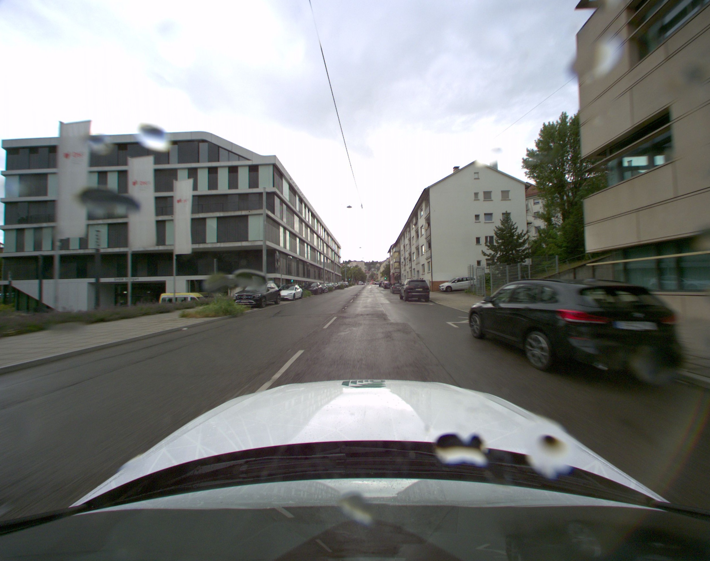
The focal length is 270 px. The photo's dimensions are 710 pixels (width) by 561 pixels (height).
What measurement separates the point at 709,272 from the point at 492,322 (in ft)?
25.0

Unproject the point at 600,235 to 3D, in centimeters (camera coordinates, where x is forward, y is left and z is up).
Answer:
(1115, -1011, 181)

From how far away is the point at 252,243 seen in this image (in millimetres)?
30536

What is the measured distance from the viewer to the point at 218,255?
111ft

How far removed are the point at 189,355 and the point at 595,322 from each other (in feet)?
26.5

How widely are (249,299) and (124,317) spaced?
19.5ft

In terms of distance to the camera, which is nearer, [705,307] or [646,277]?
[705,307]

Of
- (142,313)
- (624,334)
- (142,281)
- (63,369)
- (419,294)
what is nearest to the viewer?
(624,334)

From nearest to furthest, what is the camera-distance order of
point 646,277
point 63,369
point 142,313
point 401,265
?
point 63,369 → point 646,277 → point 142,313 → point 401,265

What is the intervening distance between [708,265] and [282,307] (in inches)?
777

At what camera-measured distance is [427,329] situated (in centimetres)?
900

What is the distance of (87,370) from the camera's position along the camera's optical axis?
5591mm

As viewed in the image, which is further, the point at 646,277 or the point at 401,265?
the point at 401,265

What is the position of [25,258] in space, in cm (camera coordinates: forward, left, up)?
(3490, 4390, 262)

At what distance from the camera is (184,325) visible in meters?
10.8

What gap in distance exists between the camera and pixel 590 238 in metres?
11.7

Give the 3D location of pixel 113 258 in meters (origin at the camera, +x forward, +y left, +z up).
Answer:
(34.59, 32.05, 2.62)

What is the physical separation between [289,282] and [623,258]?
36034 mm

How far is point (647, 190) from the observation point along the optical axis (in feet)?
30.3

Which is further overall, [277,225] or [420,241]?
[420,241]

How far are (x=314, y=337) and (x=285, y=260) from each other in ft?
103

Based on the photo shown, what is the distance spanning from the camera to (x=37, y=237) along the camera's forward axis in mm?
34679

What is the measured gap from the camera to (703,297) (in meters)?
7.87
